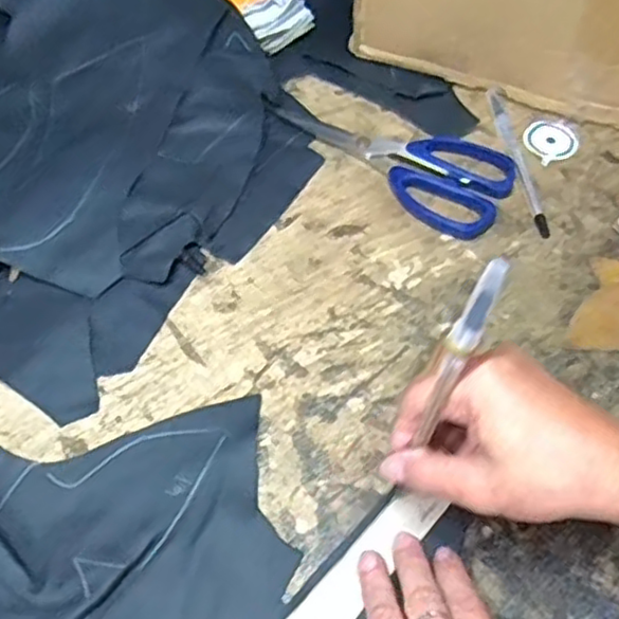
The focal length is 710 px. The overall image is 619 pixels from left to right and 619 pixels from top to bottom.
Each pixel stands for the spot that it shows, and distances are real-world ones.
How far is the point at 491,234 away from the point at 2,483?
33.1 centimetres

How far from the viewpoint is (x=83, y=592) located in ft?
1.106

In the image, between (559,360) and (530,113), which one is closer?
(559,360)

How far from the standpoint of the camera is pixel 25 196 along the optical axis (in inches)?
18.35

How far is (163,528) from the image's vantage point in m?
0.359

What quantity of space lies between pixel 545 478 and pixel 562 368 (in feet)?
0.479

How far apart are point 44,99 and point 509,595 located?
1.461 ft

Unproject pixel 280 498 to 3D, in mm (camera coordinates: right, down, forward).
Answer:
(-15, 99, 369)

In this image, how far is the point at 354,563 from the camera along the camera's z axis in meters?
0.347

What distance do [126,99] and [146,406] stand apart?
0.233 meters

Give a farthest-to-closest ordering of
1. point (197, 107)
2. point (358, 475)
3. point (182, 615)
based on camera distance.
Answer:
point (197, 107) → point (358, 475) → point (182, 615)

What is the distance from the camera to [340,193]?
0.500 meters

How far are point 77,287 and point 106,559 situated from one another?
170mm

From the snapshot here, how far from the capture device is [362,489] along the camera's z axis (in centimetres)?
37.3

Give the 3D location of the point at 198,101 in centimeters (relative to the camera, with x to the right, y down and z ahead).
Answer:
(-7.8, -14.7, 51.4)

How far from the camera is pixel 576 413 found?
29.0 cm

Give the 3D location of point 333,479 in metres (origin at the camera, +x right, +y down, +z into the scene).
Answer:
(0.013, 0.091, 0.376)

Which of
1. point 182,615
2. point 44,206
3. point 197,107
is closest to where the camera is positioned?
point 182,615

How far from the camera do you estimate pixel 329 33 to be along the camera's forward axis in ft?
1.936

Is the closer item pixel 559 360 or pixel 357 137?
pixel 559 360

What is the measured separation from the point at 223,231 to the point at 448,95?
21.0 cm

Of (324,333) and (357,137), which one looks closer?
(324,333)

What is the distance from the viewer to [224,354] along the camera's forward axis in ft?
1.383
